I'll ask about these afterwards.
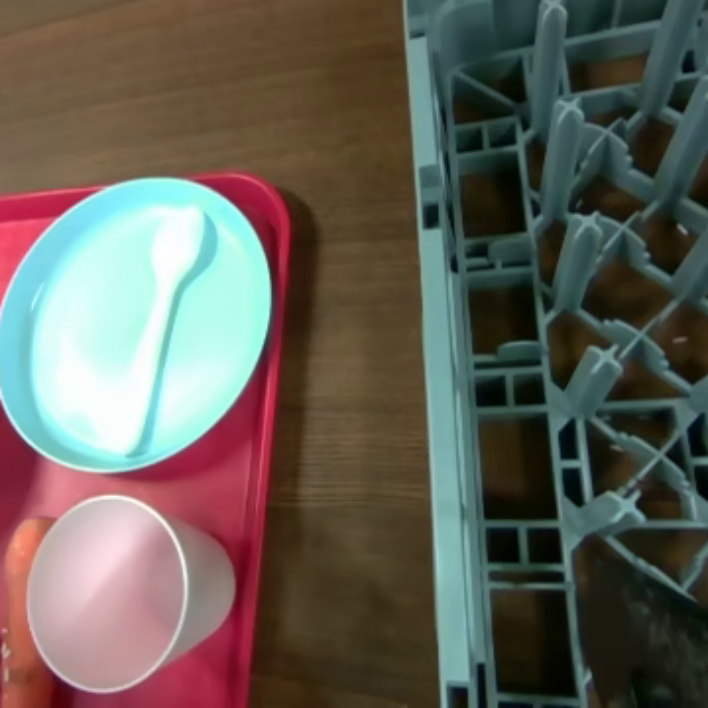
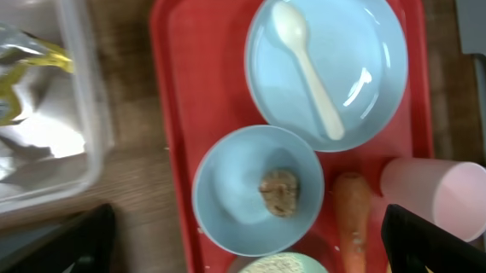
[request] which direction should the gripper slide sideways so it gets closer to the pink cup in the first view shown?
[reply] left
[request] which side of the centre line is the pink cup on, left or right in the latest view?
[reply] right
